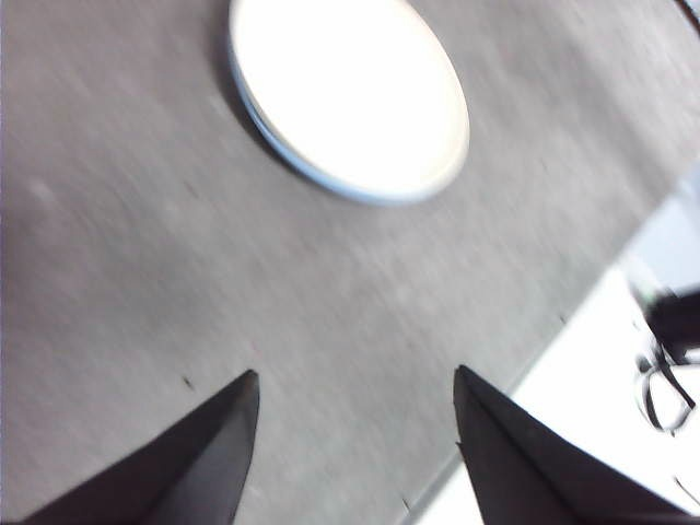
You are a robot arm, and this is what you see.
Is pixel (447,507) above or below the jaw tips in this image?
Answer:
below
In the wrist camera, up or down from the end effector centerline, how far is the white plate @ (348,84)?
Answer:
6.5 cm up
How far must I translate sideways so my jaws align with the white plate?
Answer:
0.9 cm to the left
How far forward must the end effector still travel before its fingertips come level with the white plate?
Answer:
approx. 32.8 cm
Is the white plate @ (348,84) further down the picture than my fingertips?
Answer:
no
